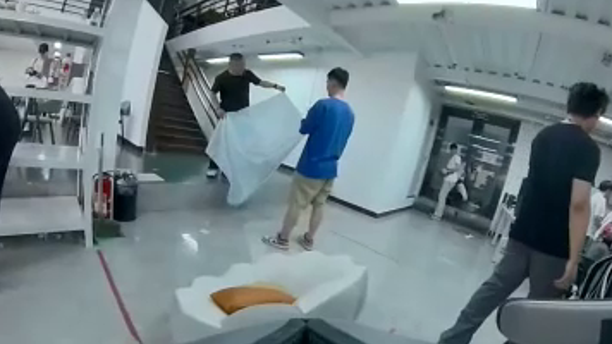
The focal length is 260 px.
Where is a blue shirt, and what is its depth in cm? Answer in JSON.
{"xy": [330, 117], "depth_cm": 218.5}
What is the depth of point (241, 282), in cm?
128.9
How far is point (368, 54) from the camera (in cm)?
403.7
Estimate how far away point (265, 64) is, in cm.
549.2
